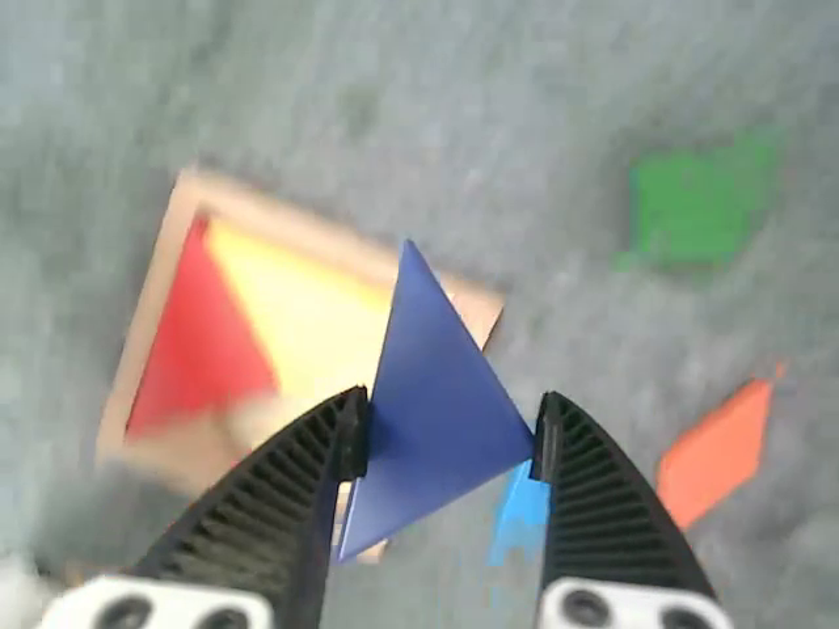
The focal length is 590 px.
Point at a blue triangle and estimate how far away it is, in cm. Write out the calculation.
Pixel: (426, 354)
Edges: (372, 400), (530, 434)
Apparent size = sqrt((530 - 372)**2 + (434 - 400)**2) = 162 px
Real size ~ 3.4 cm
Distance from the camera = focal length * real size / apparent size = 590 * 3.4 / 162 = 12.4 cm
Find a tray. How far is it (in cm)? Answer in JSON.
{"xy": [304, 226], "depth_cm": 20.8}
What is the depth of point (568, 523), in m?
0.091
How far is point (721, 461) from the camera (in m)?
0.223
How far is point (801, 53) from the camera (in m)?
0.194
